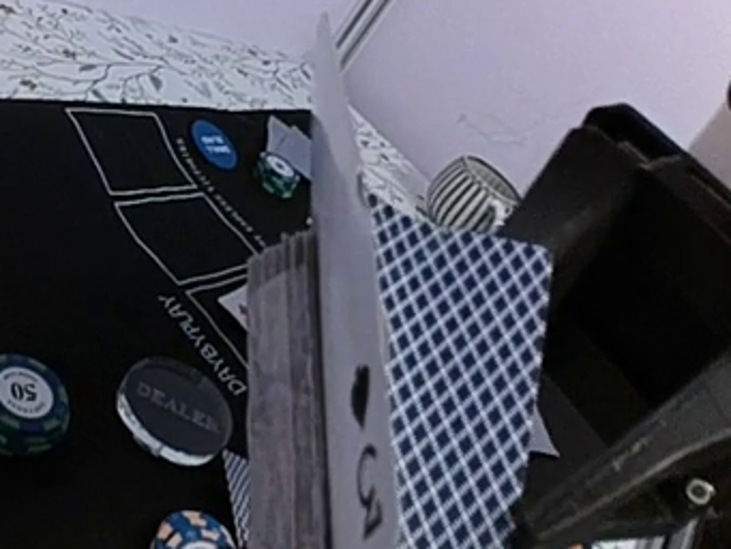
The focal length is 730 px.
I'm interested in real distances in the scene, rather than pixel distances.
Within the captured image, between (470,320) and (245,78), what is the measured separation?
0.723 metres

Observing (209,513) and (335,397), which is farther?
(209,513)

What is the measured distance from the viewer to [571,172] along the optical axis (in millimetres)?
160

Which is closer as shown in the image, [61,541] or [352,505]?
[352,505]

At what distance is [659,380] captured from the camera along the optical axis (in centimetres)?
17.7

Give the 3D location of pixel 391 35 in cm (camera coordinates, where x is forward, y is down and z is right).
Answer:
(99.3, -33.6, 4.0)

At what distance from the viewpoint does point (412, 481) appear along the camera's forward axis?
0.365 ft

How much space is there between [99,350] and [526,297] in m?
0.276

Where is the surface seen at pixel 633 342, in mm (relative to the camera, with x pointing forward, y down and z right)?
(182, 18, 70)

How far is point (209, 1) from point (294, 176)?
30.1 cm

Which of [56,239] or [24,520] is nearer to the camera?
[24,520]

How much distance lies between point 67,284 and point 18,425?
0.386 ft

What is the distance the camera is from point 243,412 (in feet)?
1.258

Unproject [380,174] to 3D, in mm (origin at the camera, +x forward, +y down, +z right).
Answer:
(817, -112, 17)

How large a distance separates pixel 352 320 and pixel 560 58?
0.877 metres

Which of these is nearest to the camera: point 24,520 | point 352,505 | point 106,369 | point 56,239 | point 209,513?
point 352,505

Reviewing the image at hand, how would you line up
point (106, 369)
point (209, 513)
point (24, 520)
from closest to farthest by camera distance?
point (24, 520), point (209, 513), point (106, 369)

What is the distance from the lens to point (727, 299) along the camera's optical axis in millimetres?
155

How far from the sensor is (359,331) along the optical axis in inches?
3.02

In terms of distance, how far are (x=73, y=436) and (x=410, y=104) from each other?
77.9 cm

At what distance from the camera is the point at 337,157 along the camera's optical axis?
90 mm

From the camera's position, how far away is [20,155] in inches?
15.56

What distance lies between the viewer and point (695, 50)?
0.784 m
